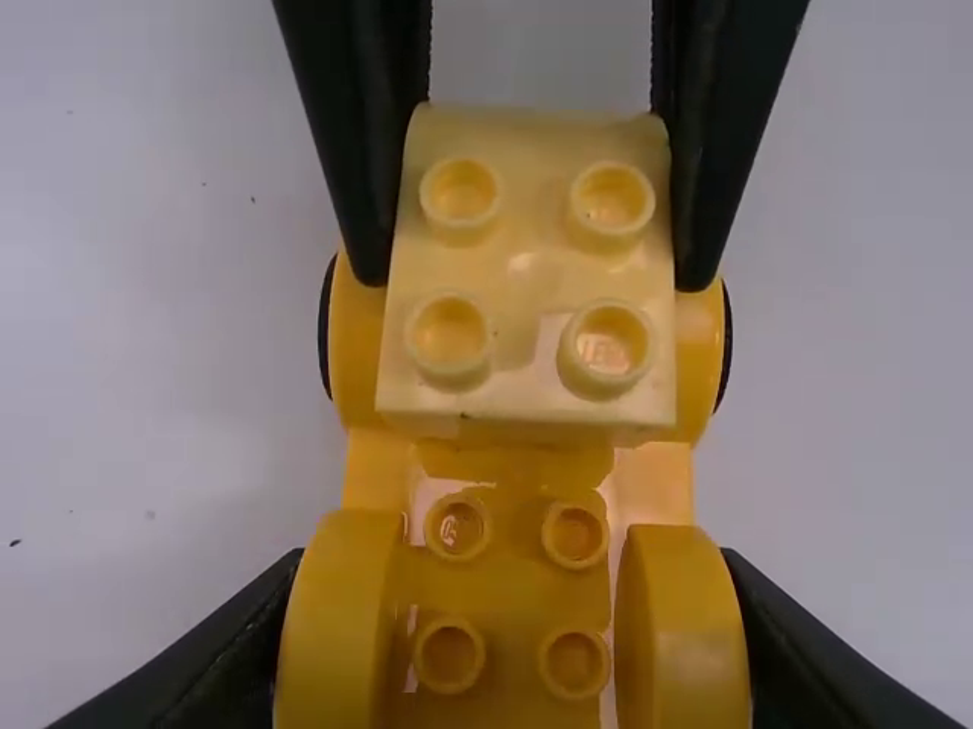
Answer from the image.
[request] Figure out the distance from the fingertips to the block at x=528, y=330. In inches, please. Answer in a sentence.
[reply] The separation between the fingertips and the block at x=528, y=330 measures 1.9 inches.
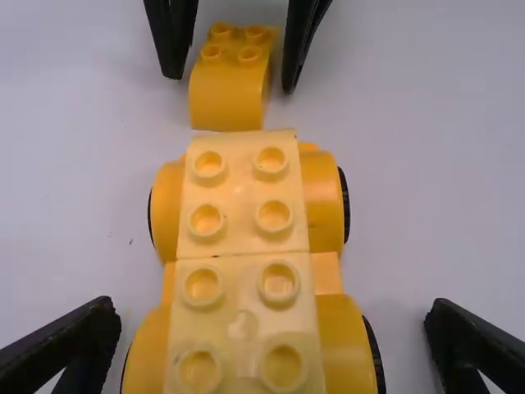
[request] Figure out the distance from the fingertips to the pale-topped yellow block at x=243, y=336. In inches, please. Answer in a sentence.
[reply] The separation between the fingertips and the pale-topped yellow block at x=243, y=336 measures 1.3 inches.
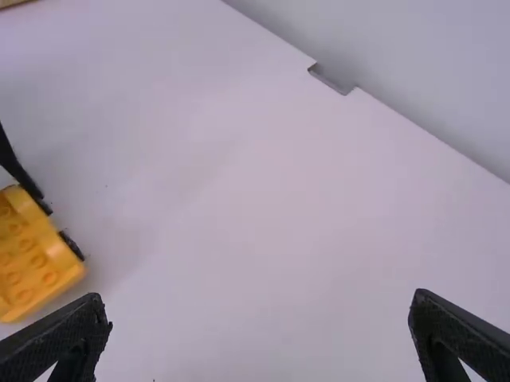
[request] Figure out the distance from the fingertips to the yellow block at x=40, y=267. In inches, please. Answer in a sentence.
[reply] The separation between the fingertips and the yellow block at x=40, y=267 measures 7.9 inches.
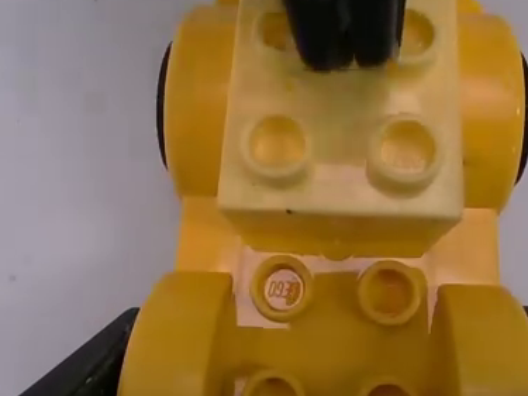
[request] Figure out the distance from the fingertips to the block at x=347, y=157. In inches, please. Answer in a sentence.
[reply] The separation between the fingertips and the block at x=347, y=157 measures 1.6 inches.
